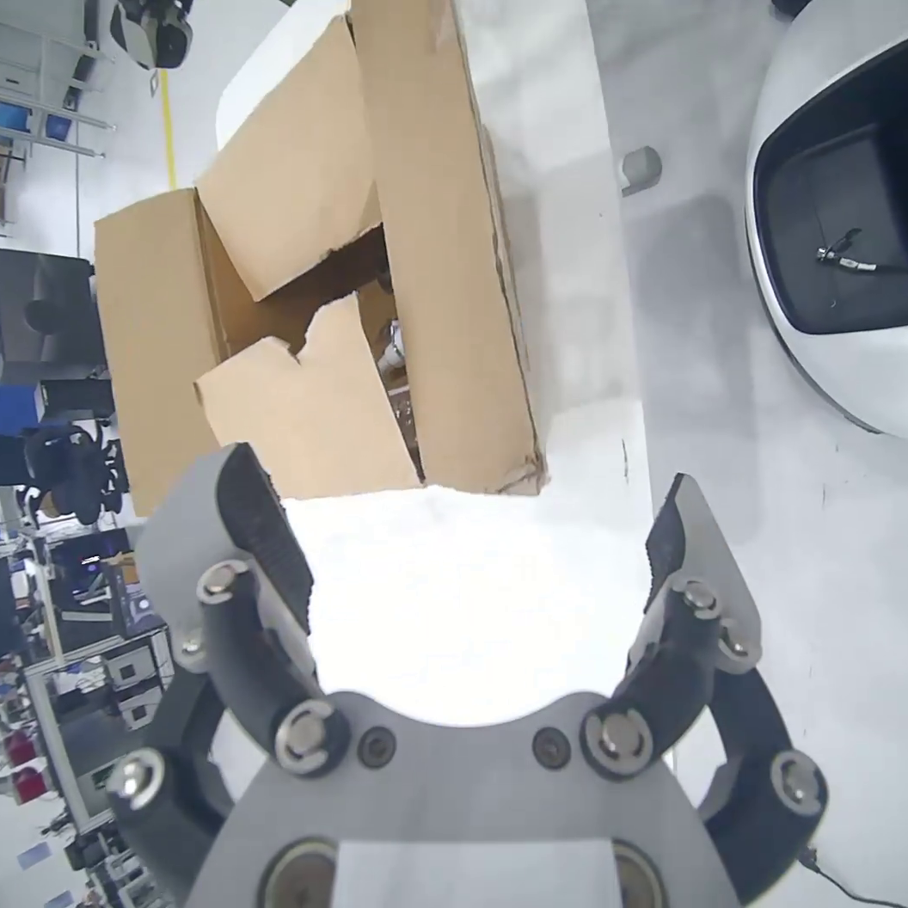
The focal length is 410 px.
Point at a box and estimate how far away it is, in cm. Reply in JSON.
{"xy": [237, 326], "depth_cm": 39.6}
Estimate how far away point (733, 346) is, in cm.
78.8
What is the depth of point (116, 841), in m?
3.79
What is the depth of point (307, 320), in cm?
45.8
